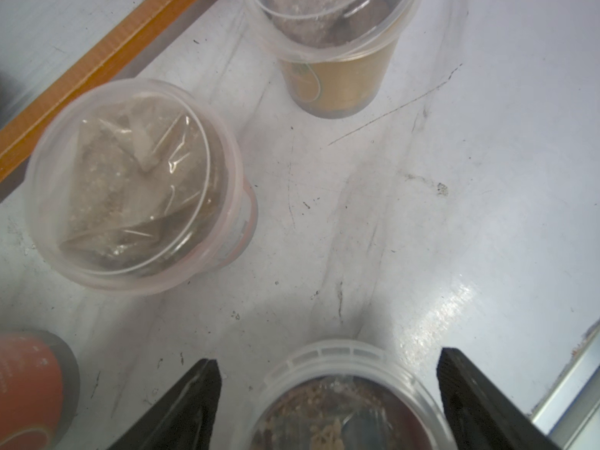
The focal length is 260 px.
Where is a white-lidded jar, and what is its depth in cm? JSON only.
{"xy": [140, 201], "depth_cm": 8.8}
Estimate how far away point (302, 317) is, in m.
0.137
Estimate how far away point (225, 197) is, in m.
0.087
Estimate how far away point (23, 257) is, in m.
0.149
